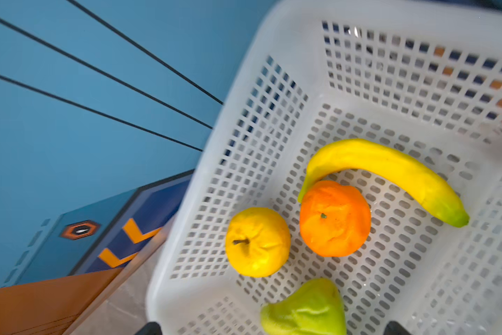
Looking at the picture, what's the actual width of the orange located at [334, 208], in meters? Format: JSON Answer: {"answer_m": 0.068}
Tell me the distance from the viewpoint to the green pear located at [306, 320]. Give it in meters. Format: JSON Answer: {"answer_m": 0.217}
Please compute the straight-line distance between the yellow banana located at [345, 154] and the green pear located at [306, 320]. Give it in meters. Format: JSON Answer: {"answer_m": 0.156}
